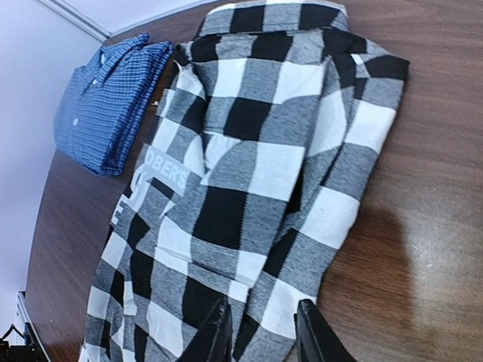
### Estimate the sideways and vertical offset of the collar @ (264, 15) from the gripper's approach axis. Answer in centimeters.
Right 0.2 cm, then up 12.6 cm.

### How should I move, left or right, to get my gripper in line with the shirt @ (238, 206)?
Left.

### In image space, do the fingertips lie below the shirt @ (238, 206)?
Yes.

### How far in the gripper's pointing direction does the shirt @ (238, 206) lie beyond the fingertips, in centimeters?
Approx. 10.5 cm.

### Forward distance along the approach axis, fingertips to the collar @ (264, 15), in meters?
Approx. 0.216 m.

